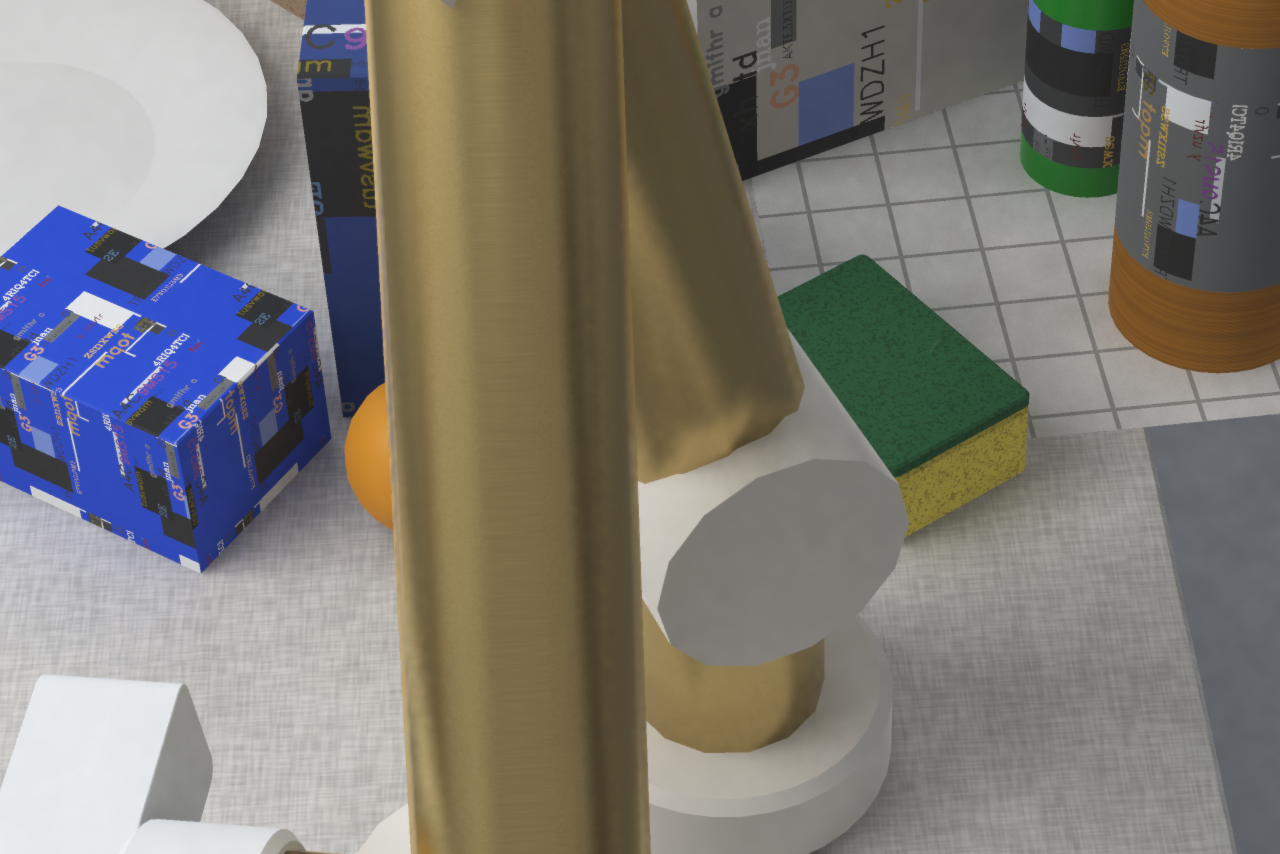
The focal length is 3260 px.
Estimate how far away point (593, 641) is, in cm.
81.9
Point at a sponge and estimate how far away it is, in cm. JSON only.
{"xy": [911, 387], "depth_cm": 114.4}
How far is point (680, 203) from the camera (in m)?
0.87
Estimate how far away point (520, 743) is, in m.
0.82
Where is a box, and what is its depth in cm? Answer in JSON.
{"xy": [151, 388], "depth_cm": 112.0}
